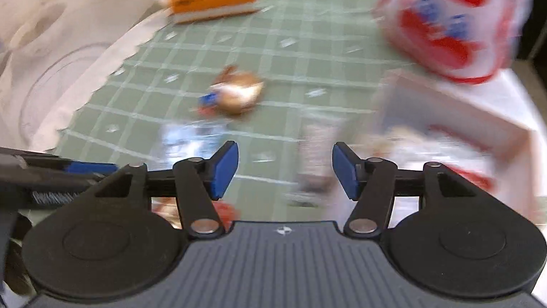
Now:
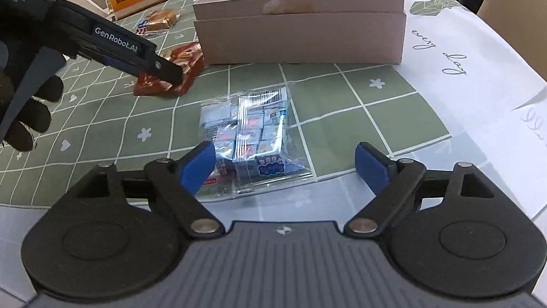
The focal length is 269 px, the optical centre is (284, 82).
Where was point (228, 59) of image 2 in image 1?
hidden
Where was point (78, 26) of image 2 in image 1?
out of view
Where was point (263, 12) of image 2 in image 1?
hidden
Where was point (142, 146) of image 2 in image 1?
out of view
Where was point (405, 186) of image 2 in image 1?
on the gripper
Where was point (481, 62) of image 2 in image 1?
out of view
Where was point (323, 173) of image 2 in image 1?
out of view
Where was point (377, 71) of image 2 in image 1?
out of view
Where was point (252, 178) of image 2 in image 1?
out of view
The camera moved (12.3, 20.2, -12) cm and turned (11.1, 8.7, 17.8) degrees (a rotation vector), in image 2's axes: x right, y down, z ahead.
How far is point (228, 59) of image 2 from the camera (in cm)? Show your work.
Same point in image 1: hidden, so can't triangulate
Depth ≈ 27.2 cm
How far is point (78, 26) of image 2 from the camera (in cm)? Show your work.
Same point in image 1: out of view, so can't triangulate
Depth ≈ 13.0 cm
